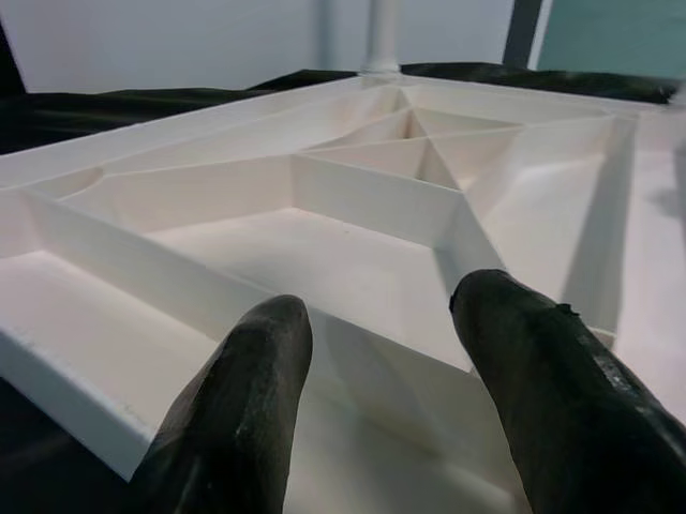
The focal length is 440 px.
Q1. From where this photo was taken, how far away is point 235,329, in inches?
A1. around 3.1 in

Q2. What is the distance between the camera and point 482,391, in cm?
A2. around 9.9 cm

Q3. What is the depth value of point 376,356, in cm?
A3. around 11.1 cm

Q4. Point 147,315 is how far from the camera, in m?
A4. around 0.159 m

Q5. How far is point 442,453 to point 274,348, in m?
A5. around 0.060 m

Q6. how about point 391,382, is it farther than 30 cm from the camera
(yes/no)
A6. no

